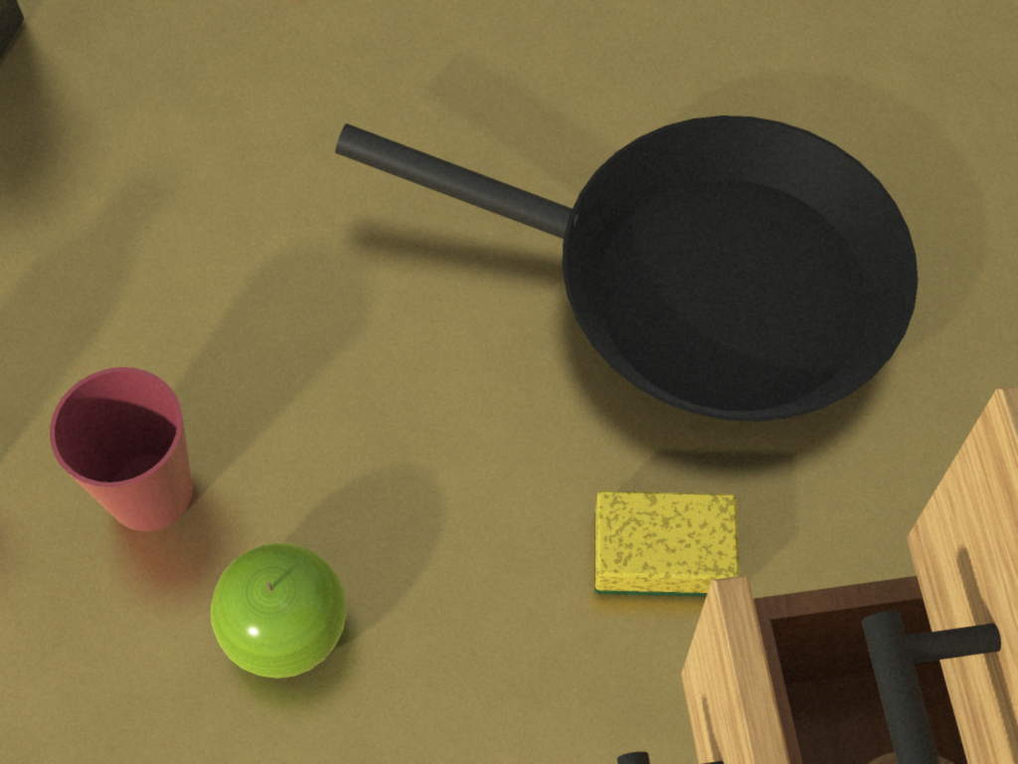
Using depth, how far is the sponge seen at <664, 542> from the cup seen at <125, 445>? The distance is about 356mm.
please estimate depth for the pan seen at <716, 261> About 1139mm.
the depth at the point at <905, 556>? It's roughly 1044mm from the lens.
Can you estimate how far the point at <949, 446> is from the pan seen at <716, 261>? Roughly 205mm in a straight line.
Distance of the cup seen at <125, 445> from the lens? It's roughly 1056mm from the lens.
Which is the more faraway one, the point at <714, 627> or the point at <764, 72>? The point at <764, 72>, by depth.
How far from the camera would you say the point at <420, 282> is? I'd say 1137mm.
